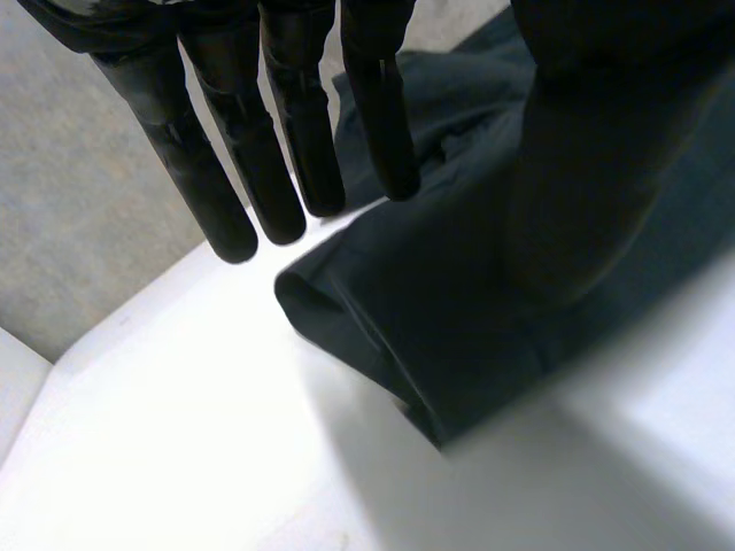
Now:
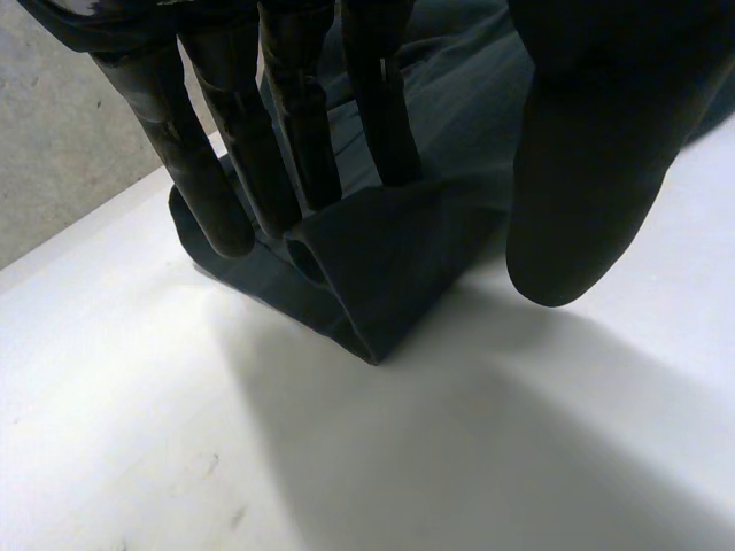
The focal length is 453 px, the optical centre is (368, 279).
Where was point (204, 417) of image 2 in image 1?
[330, 492]
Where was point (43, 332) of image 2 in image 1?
[173, 375]
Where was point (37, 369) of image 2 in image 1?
[175, 414]
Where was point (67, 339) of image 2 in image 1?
[196, 387]
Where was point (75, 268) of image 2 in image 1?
[191, 308]
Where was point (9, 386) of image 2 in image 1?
[154, 428]
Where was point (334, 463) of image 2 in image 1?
out of view
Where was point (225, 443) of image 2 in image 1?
[352, 523]
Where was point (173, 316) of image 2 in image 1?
[289, 378]
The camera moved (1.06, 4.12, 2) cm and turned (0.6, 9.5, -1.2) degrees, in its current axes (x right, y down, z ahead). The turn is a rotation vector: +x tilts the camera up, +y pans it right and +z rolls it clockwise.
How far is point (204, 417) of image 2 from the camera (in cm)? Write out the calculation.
Same point in image 1: (330, 492)
Lens distortion: small
With the camera's turn undone = (330, 492) rotated by (-0.6, -9.5, 1.2) degrees = (247, 503)
Shift in y = 503 − 417 = 86 px
Pixels from centre = 503 − 279 = 224 px
Depth = (focal length × move down − pixels from centre × move ahead) / shift = (453 × 4.12 − 224 × 2) / 86 = (1866.36 − 448) / 86 = 1418.36 / 86 = 16.5 cm
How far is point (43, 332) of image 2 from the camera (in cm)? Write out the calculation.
Same point in image 1: (173, 375)
Lens distortion: small
With the camera's turn undone = (173, 375) rotated by (-0.6, -9.5, 1.2) degrees = (73, 384)
Shift in y = 384 − 332 = 52 px
Pixels from centre = 384 − 279 = 105 px
Depth = (focal length × move down − pixels from centre × move ahead) / shift = (453 × 4.12 − 105 × 2) / 52 = (1866.36 − 210) / 52 = 1656.36 / 52 = 31.9 cm
